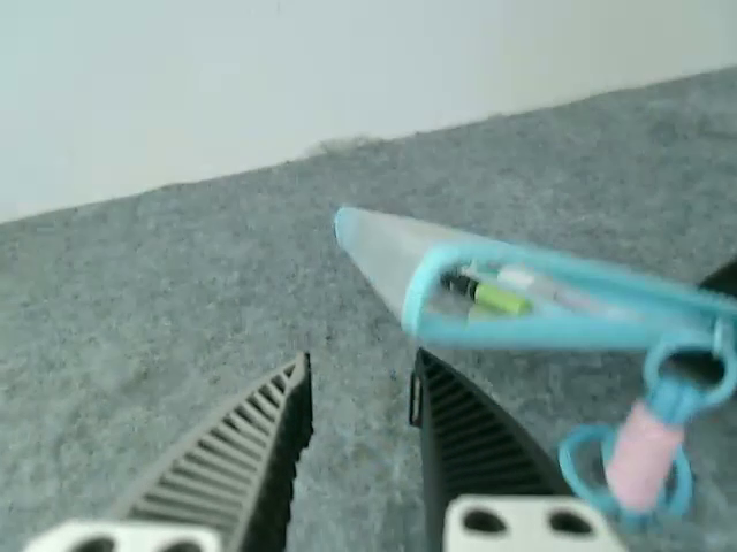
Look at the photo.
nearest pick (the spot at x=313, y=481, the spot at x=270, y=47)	the spot at x=313, y=481
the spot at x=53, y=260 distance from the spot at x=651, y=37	0.556 meters
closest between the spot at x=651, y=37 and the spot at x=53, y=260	the spot at x=53, y=260
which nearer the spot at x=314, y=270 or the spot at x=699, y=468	the spot at x=699, y=468
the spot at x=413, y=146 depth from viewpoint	0.479 meters
